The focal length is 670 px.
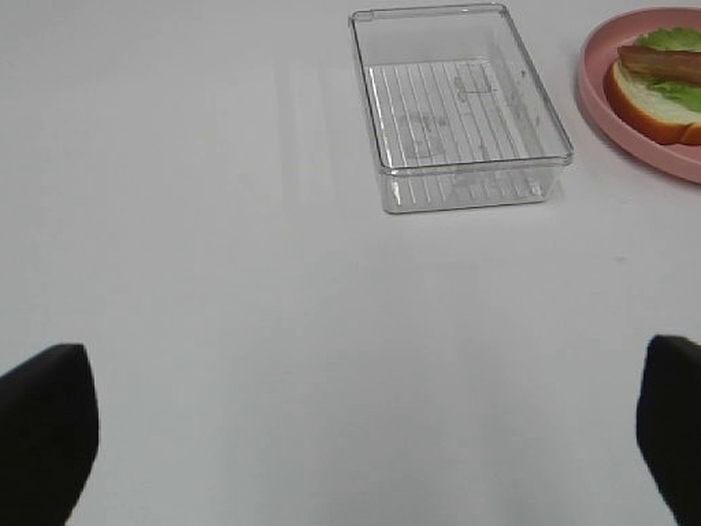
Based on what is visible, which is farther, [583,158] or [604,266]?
[583,158]

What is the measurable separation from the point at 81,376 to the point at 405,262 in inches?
13.61

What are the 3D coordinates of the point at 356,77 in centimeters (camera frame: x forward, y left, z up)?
(57.2, -0.5, 16.0)

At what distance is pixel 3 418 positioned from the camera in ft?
0.311

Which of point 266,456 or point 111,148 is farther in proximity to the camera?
point 111,148

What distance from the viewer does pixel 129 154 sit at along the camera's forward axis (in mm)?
510

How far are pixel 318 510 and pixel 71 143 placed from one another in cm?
33.3

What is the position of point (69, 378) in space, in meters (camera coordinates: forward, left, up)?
(0.112, 0.045, -0.018)

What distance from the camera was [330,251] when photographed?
0.457 meters

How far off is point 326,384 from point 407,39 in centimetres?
31.8

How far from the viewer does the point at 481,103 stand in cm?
55.2

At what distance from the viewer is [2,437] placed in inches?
3.73

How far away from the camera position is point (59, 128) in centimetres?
52.7

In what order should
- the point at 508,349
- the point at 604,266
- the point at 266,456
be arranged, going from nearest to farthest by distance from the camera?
1. the point at 266,456
2. the point at 508,349
3. the point at 604,266

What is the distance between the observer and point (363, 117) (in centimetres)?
54.0

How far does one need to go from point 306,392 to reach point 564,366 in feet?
0.504

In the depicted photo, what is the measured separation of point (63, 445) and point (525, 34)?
1.944 feet

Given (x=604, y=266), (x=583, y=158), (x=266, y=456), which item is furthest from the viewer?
(x=583, y=158)

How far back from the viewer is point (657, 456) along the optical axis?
0.383ft

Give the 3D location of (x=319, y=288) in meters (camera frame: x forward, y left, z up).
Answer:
(0.439, 0.020, -0.016)

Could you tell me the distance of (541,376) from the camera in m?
0.402

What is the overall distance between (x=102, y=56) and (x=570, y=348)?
45.0cm

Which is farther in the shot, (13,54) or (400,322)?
(13,54)
